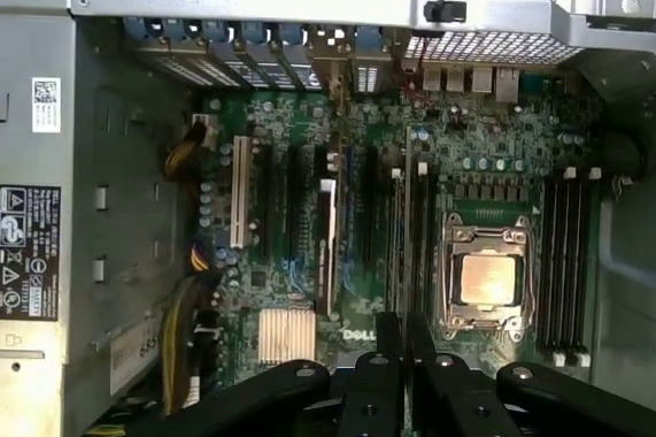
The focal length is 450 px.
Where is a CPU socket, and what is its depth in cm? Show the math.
Location: (486, 263)
Opposite edges: (481, 329), (488, 227)
Size in the image = √((488 - 481)² + (329 - 227)²) = 102 px
True size ≈ 8.2 cm
Depth = focal length · true size / size in the image = 450 · 8.2 / 102 = 36.2 cm
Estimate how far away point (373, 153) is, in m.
0.35
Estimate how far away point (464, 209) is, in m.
0.36
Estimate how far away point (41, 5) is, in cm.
20.6
